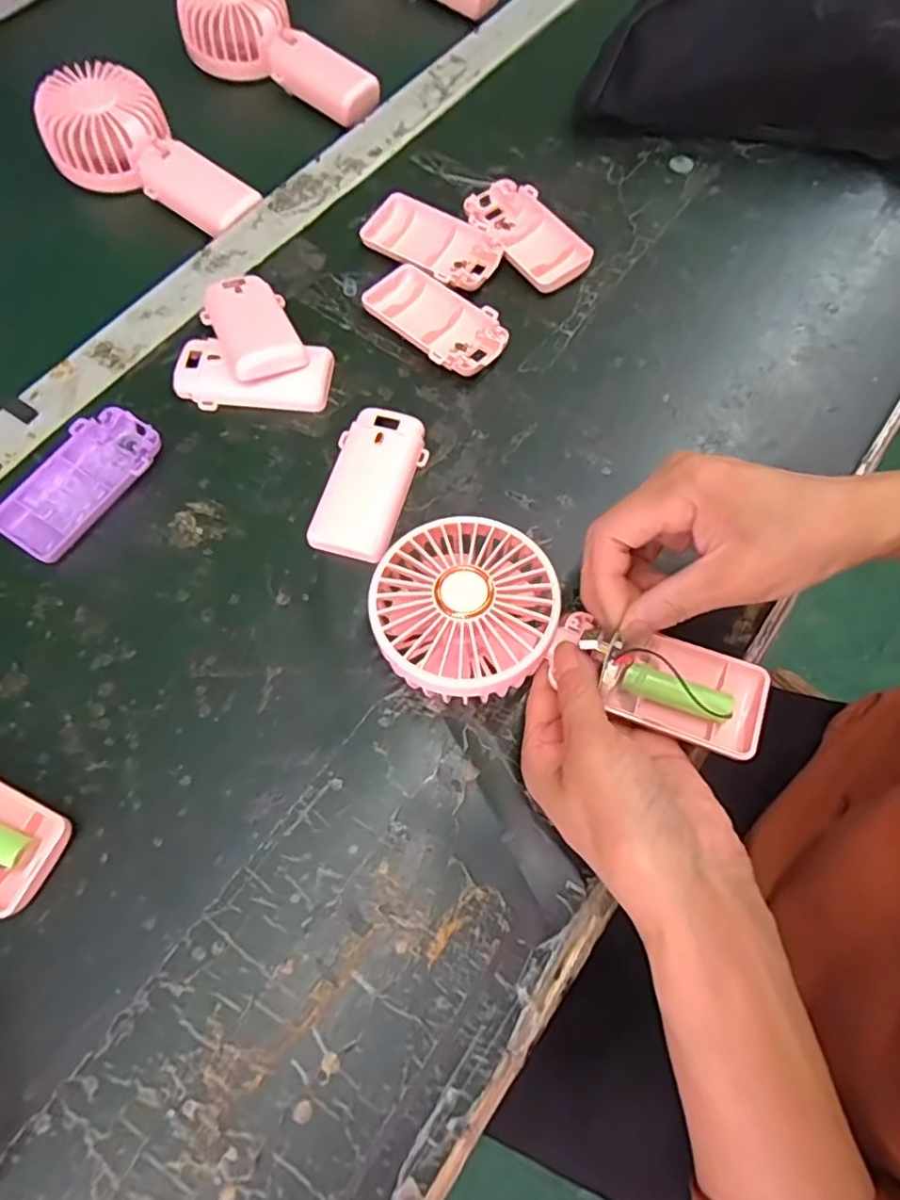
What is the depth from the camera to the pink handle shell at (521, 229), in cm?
43.2
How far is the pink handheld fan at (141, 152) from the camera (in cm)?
44.9
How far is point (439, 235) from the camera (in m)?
0.421
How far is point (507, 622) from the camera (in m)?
0.273
